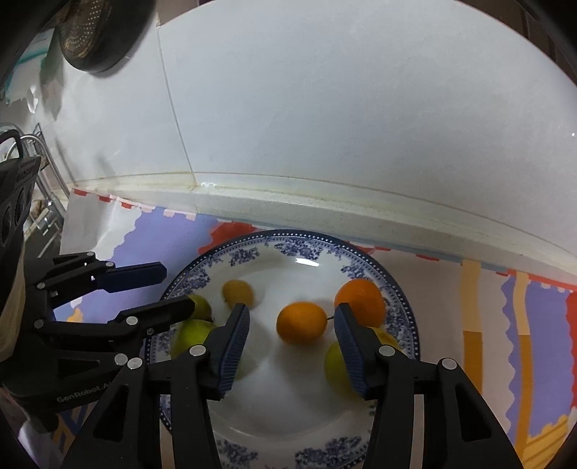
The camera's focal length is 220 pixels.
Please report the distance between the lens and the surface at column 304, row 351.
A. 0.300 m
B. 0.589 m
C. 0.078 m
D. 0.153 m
D
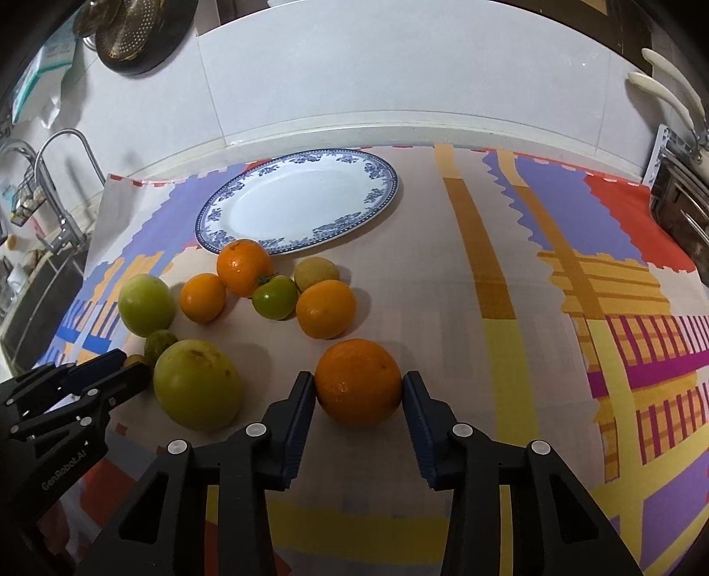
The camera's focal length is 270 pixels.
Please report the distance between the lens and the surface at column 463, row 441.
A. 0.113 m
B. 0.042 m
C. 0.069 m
C
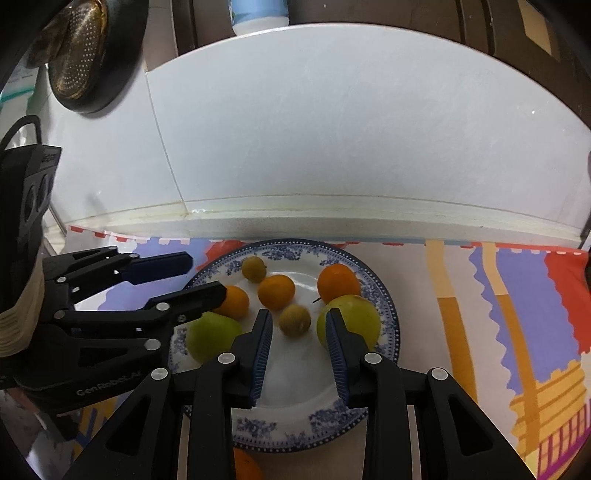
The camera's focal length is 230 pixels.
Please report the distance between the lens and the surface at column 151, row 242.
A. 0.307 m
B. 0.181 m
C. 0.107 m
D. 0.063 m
A
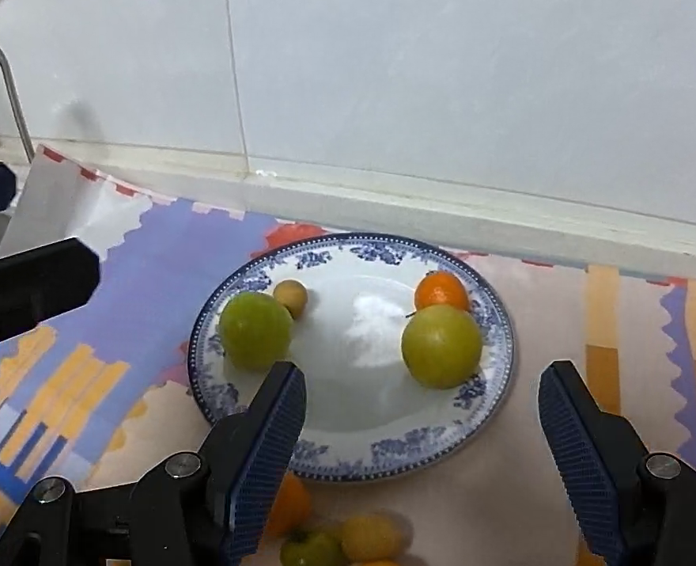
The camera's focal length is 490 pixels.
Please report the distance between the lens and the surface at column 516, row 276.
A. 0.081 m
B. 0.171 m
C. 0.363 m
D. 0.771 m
C
